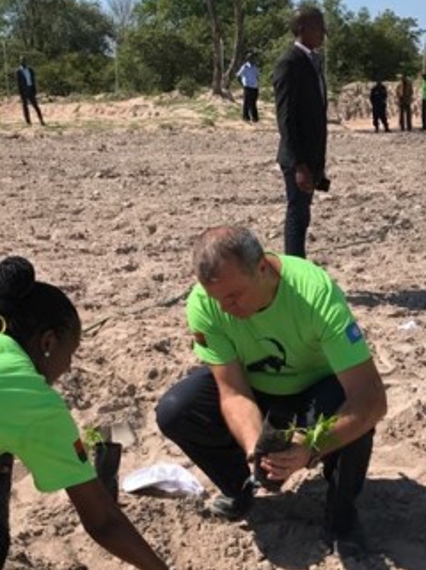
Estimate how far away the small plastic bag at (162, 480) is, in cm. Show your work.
Endpoints: (120, 482), (205, 489)
Actual size: about 31.7 cm
Size in pixels = sqrt((205 - 120)^2 + (489 - 482)^2) = 85 px
Focal length: about 940 px
Depth = focal length * actual size / size in pixels = 940 * 31.7 / 85 = 350.6 cm
